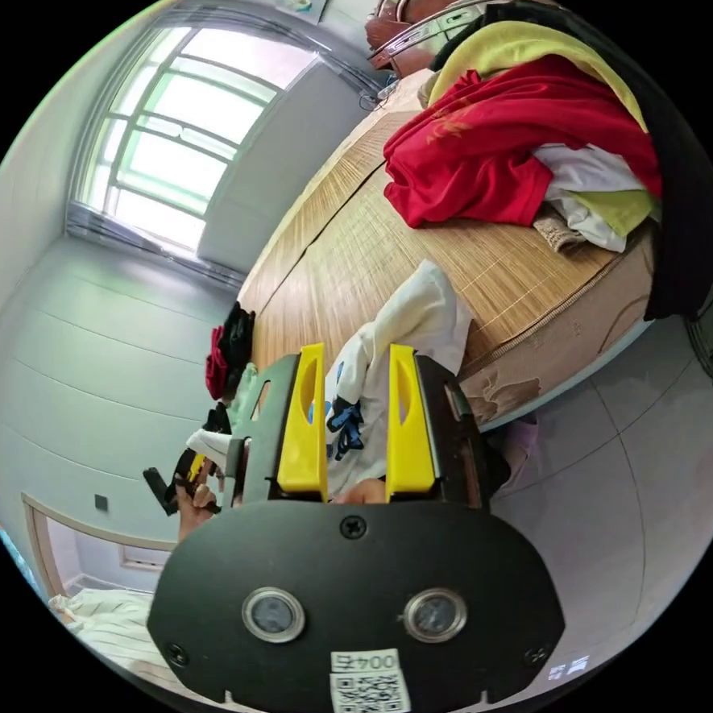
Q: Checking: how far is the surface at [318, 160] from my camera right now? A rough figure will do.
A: 1.69 m
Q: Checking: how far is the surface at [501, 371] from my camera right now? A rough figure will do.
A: 0.27 m
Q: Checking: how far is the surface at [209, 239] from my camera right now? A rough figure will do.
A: 2.12 m
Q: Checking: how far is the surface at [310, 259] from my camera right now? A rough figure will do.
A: 0.83 m
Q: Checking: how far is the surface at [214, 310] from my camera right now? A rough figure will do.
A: 2.42 m
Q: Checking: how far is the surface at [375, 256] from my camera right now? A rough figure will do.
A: 0.52 m
